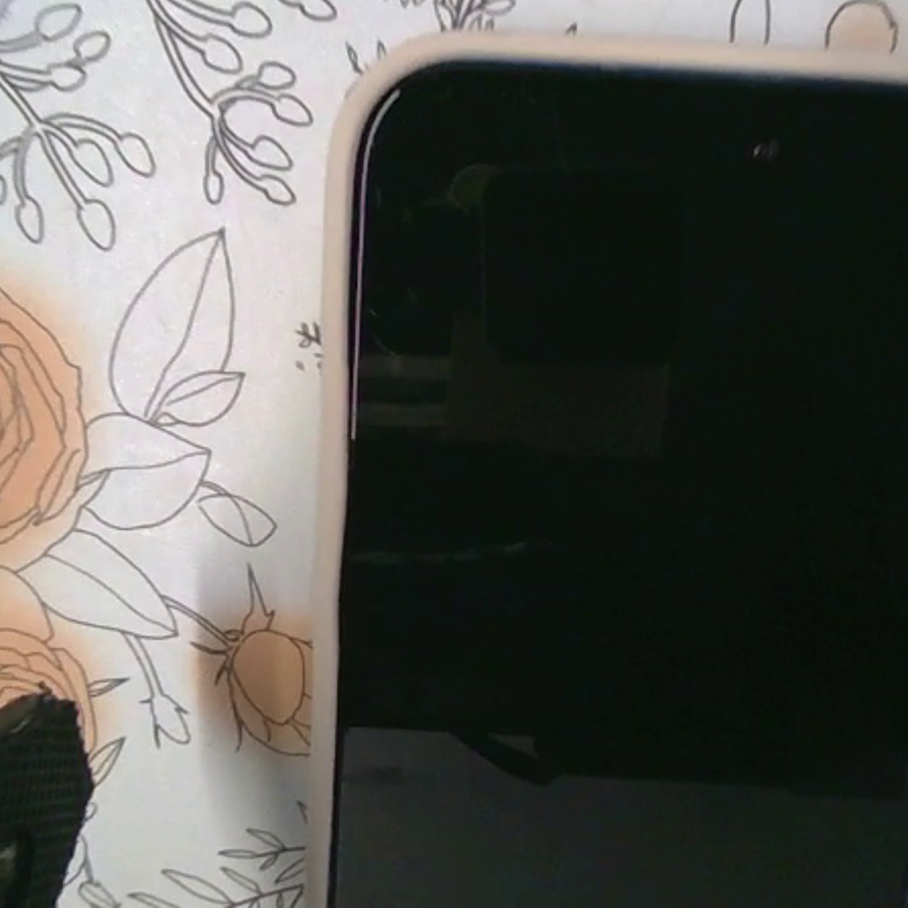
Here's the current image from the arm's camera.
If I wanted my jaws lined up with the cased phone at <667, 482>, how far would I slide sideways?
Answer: right by 0.018 m
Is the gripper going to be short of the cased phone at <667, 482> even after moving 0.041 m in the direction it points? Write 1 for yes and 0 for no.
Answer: 0
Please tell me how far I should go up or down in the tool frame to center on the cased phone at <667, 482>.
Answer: up by 0.023 m
